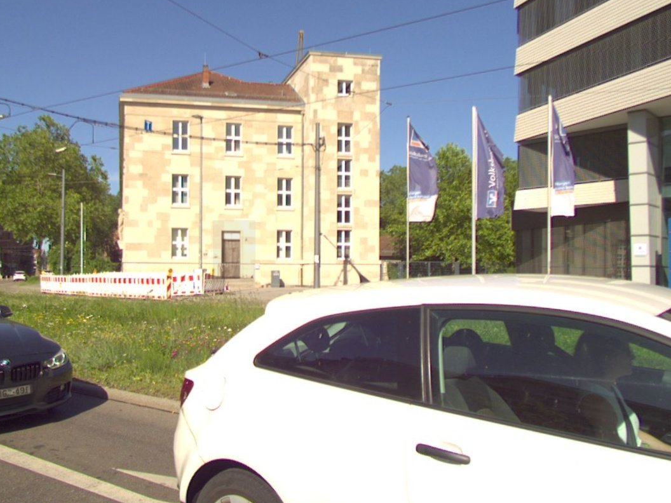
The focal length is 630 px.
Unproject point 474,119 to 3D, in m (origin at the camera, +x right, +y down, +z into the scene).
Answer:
(4.91, -4.68, 24.33)

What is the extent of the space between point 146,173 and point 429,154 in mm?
21434

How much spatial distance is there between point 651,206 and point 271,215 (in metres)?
21.9

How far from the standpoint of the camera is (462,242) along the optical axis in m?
66.6

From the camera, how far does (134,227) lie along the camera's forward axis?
39975 millimetres

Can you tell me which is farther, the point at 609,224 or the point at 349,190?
the point at 349,190

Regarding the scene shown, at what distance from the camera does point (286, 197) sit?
45.4 meters

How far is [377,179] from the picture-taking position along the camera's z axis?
4405cm

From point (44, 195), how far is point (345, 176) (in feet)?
115

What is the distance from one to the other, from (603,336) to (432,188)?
76.5 feet

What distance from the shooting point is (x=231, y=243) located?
139ft

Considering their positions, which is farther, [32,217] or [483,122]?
[32,217]

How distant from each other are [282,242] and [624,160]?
2043 centimetres

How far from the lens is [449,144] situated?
7294cm

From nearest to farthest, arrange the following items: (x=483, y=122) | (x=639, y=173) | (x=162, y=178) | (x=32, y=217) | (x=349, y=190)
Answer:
(x=483, y=122) < (x=639, y=173) < (x=162, y=178) < (x=349, y=190) < (x=32, y=217)

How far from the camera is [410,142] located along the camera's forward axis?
25.6 m

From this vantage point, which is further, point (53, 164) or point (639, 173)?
point (53, 164)

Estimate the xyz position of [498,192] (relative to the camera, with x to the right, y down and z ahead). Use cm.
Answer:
(572, -206, 2417)

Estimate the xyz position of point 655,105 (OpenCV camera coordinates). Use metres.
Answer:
(13.55, -6.15, 30.21)

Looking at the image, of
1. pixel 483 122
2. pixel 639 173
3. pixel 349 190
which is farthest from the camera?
pixel 349 190

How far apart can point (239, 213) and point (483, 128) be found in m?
21.5

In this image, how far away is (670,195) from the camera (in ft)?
107

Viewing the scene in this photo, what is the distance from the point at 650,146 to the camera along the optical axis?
103ft
